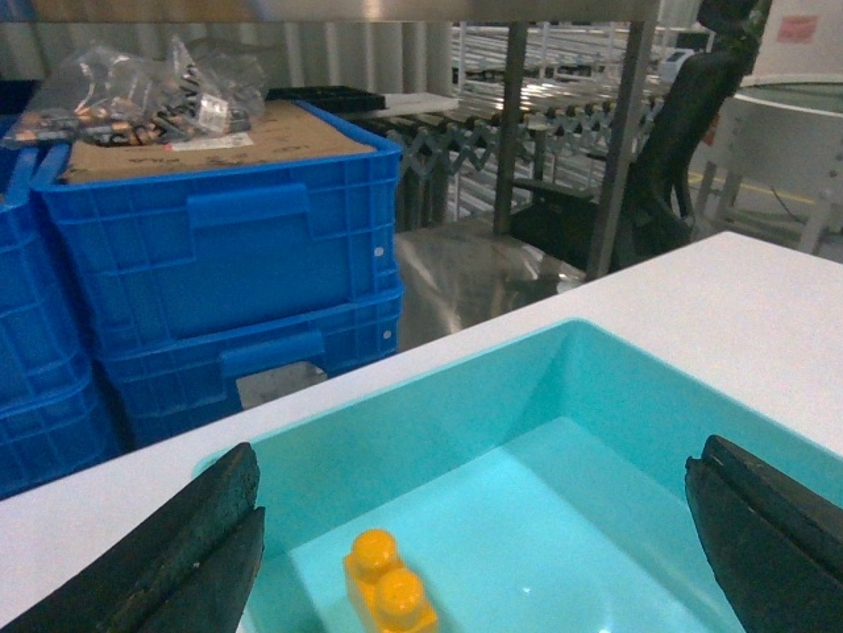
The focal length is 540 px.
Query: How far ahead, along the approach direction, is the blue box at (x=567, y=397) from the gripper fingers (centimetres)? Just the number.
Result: 30.0
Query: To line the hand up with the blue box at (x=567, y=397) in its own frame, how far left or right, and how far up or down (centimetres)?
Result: right: 11.1 / down: 22.2
